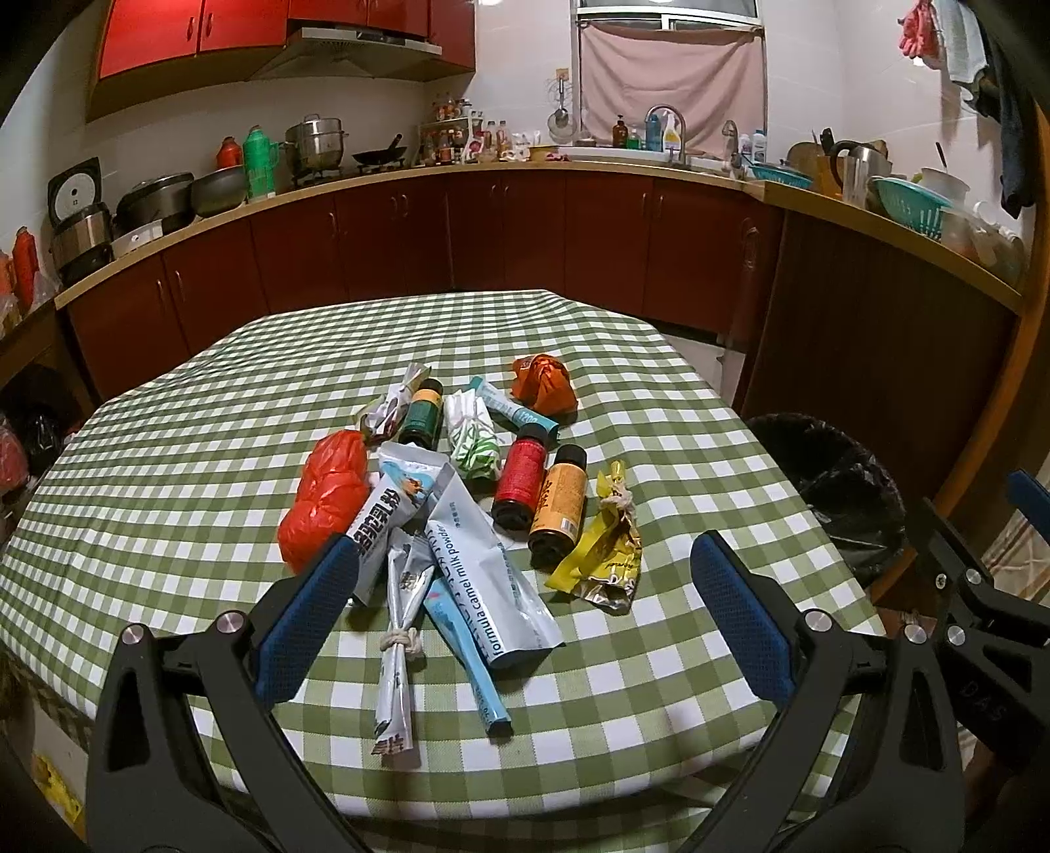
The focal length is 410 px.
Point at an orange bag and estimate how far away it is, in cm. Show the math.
Position in the image: (541, 386)
Opposite edges: (512, 393), (569, 379)
Apparent size = √((569 − 512)² + (393 − 379)²) = 59 px
True size ≈ 4.3 cm
Distance = focal length × true size / apparent size = 410 × 4.3 / 59 = 29.9 cm
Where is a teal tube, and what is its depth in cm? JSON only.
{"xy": [497, 401], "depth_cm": 28.3}
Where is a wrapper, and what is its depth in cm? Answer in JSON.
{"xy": [410, 561], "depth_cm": 18.2}
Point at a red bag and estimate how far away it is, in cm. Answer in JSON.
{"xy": [333, 487], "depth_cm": 18.3}
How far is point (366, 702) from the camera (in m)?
0.13
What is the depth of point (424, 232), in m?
1.80
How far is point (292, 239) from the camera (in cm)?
117.4
